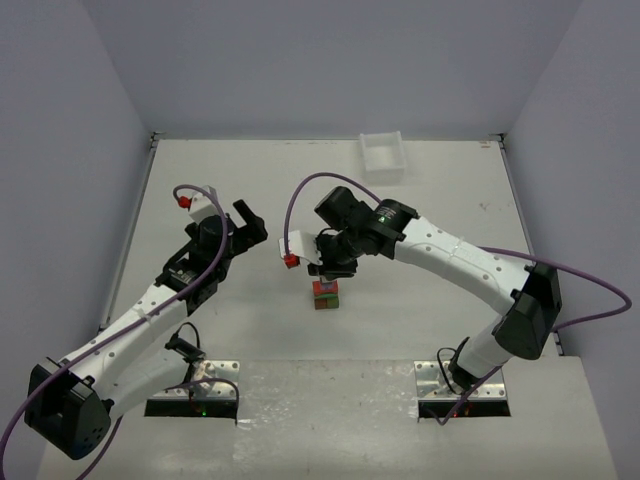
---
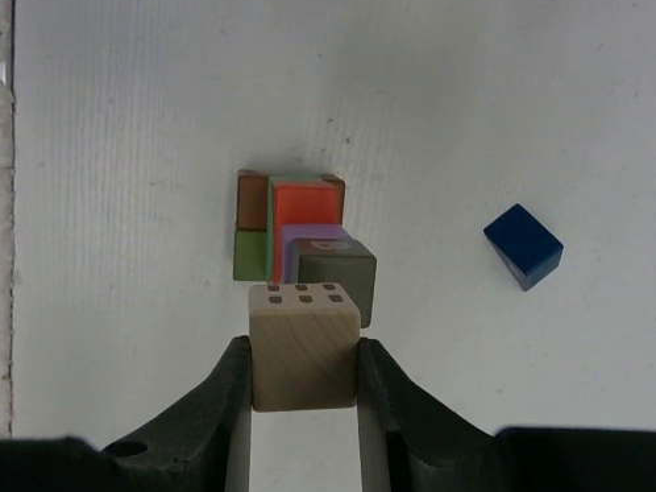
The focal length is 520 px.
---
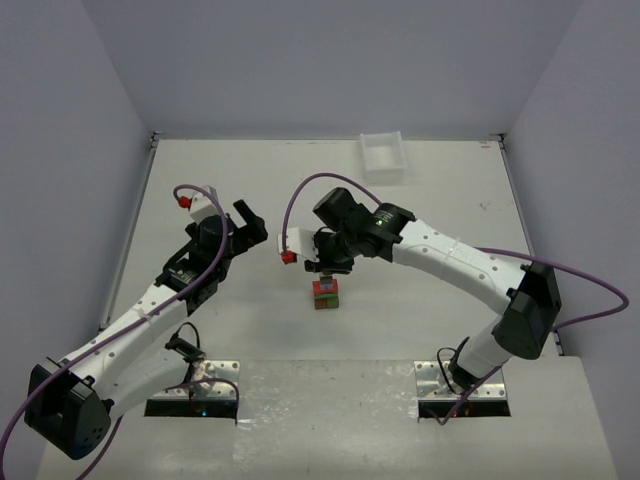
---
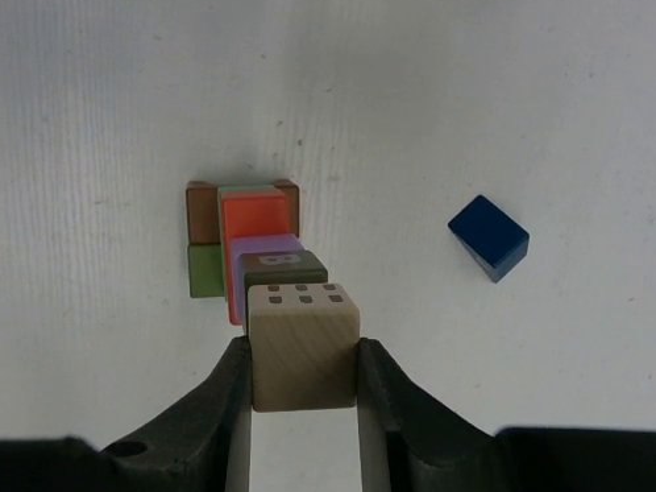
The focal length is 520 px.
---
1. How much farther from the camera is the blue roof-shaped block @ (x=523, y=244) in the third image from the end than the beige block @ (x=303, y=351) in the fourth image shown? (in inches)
7.3
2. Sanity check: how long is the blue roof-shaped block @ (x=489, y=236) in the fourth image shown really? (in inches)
2.0
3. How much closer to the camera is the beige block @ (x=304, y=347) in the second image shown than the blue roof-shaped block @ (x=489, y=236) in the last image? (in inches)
7.0
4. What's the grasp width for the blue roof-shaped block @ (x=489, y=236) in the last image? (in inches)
1.3
